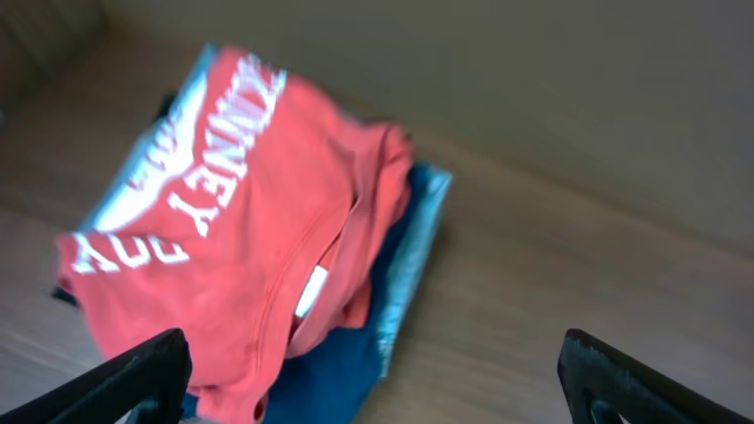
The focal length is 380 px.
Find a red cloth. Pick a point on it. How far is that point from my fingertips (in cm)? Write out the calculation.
Where the fingertips would meet: pixel (373, 348), depth: about 9.5 cm
Red cloth: pixel (280, 190), depth: about 27.3 cm
Ahead = object depth - fingertip depth = 27.3 - 9.5 = 17.8 cm
Right of the fingertips: about -6.8 cm
Down from the fingertips: about -5.0 cm
Distance = sqrt(ahead^2 + right^2 + down^2) = sqrt(17.8^2 + (-6.8)^2 + (-5.0)^2) = 19.7 cm
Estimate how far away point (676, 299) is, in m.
0.43
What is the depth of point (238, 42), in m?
0.47
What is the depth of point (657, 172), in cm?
40.9
